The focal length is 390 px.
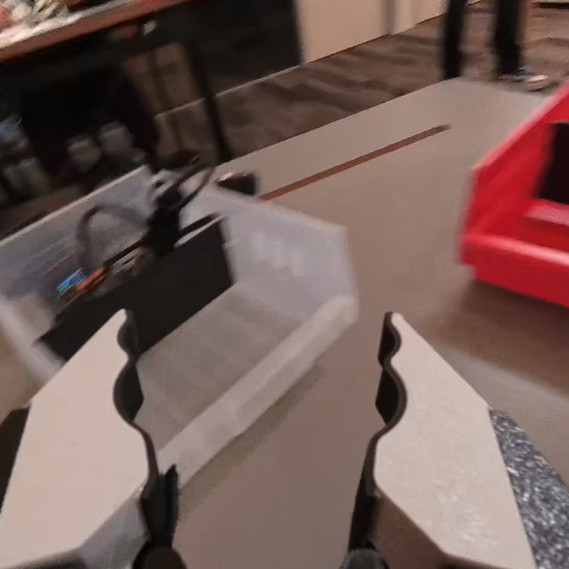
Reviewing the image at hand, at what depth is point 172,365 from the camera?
0.35 meters

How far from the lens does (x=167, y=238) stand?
336mm

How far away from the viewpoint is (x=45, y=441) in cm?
7.1

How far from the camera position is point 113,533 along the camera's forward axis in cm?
5.7

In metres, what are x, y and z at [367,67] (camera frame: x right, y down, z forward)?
(0.663, -1.754, 3.653)

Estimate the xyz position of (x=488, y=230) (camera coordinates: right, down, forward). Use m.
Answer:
(0.181, -0.044, 0.375)

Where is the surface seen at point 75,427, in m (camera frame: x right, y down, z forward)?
(-0.045, 0.030, 0.075)

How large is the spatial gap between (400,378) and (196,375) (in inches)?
10.49

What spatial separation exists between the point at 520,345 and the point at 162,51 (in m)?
4.08

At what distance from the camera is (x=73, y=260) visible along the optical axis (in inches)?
16.64

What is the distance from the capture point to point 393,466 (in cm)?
7.1

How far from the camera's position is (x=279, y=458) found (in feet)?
0.86

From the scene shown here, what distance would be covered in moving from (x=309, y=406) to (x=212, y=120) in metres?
2.03

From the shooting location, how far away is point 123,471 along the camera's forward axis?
0.07m

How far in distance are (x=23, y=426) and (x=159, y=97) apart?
412.2 cm

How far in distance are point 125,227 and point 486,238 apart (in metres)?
0.35

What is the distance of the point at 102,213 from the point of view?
422mm
